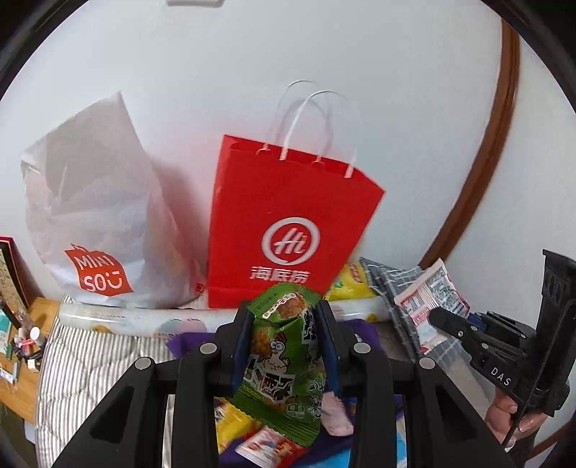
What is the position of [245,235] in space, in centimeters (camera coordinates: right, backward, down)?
(-5.2, -29.9, -1.9)

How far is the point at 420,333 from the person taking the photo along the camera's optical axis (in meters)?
0.17

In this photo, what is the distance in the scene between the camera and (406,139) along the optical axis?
0.37m

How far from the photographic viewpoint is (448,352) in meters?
0.37

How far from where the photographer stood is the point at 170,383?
0.06m

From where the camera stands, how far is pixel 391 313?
43.6 centimetres

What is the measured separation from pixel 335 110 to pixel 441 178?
37.2cm

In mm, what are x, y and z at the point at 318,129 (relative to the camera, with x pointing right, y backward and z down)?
(57, -327, -199)

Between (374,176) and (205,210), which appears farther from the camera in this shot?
(374,176)

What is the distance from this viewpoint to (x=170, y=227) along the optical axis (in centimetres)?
28.8

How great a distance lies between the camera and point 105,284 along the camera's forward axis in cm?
22.8

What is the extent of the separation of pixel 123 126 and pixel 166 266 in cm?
19.3

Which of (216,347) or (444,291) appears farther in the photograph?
(444,291)

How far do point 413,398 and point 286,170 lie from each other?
9.86 inches

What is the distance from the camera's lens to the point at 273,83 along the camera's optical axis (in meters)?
0.26

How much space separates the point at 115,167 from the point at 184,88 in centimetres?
16.6

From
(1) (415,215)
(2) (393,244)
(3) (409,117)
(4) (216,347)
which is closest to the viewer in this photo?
(4) (216,347)

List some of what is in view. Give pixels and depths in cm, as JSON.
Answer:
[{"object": "white bag", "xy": [97, 216], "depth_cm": 16.7}, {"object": "green packet", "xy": [284, 364], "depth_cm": 9.2}, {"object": "red bag", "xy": [288, 230], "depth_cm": 31.0}]
